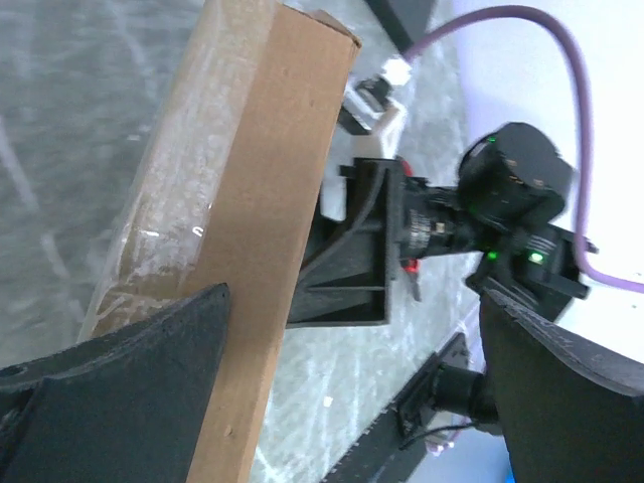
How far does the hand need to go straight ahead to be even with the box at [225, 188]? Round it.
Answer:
4 cm
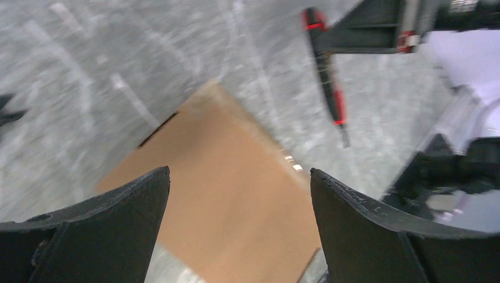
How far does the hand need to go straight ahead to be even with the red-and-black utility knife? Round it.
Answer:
20 cm
